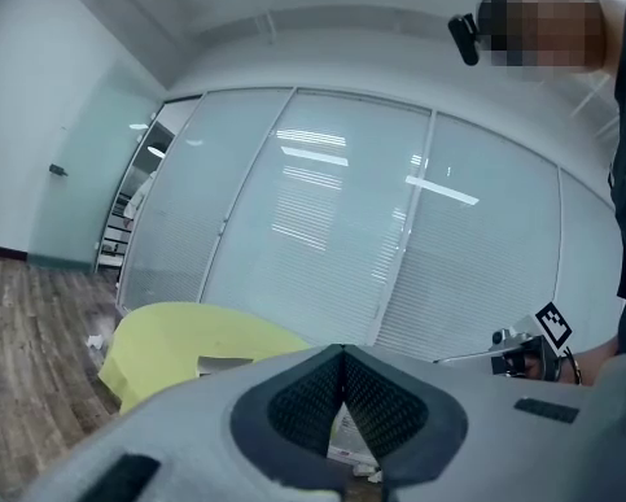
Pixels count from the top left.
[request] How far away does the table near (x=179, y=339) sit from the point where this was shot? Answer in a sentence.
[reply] The distance from the camera to the table near (x=179, y=339) is 22.8 in.
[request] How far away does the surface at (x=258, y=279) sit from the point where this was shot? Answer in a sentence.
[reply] The distance from the camera to the surface at (x=258, y=279) is 45.7 in.
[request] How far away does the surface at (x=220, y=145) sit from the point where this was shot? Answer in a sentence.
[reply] The distance from the camera to the surface at (x=220, y=145) is 55.9 in.
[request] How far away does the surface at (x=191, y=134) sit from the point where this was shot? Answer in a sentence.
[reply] The distance from the camera to the surface at (x=191, y=134) is 61.4 in.
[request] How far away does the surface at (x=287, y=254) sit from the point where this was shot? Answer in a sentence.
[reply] The distance from the camera to the surface at (x=287, y=254) is 45.0 in.
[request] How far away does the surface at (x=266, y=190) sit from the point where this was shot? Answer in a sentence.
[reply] The distance from the camera to the surface at (x=266, y=190) is 49.1 in.
